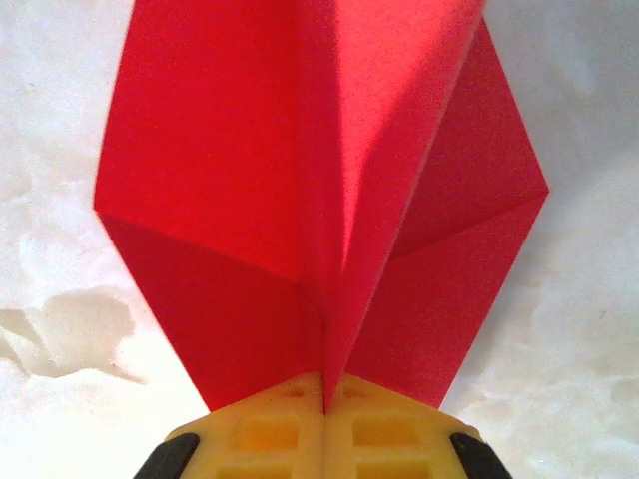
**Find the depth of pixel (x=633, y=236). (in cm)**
About 9.5 cm.

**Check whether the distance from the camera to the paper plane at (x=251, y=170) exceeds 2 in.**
Yes

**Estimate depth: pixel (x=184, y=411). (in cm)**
It's roughly 11.3 cm from the lens.

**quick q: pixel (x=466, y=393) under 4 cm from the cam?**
No

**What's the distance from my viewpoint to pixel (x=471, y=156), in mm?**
Pixel (x=471, y=156) sits about 87 mm away.

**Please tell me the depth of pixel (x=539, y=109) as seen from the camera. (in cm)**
Looks like 9.0 cm.

